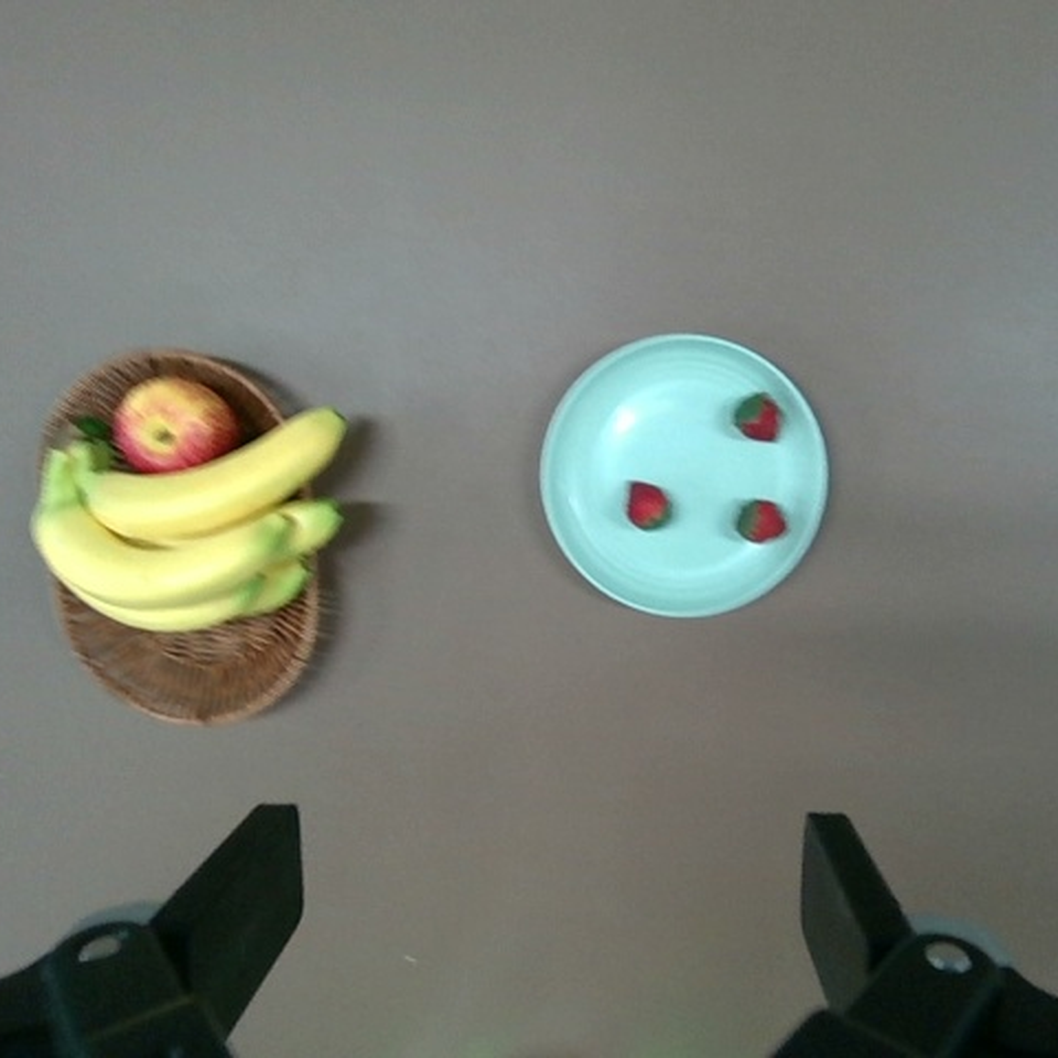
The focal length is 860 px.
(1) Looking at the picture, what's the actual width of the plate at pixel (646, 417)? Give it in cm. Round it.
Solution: Probably around 20 centimetres.
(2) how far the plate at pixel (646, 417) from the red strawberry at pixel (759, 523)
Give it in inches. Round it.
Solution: 4 inches
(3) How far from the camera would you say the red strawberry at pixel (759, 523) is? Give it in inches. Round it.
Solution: About 24 inches.
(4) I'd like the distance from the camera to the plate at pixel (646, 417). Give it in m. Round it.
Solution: I'd say 0.62 metres.
